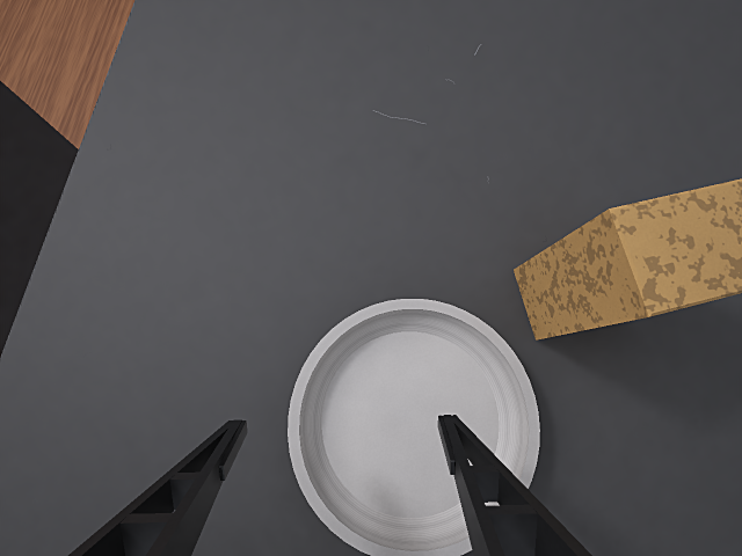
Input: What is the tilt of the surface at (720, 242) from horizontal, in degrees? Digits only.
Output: 0
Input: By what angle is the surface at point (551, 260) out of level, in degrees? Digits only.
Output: 90
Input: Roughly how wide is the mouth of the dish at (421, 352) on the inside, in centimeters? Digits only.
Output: 8.9
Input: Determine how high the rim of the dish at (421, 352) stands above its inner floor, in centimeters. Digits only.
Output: 1.1
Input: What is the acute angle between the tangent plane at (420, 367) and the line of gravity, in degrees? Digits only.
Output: 90
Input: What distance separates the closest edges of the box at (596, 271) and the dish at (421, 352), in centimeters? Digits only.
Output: 1.6
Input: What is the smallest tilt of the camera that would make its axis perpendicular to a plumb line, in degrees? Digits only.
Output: 77
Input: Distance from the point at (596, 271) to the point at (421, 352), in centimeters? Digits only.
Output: 7.7
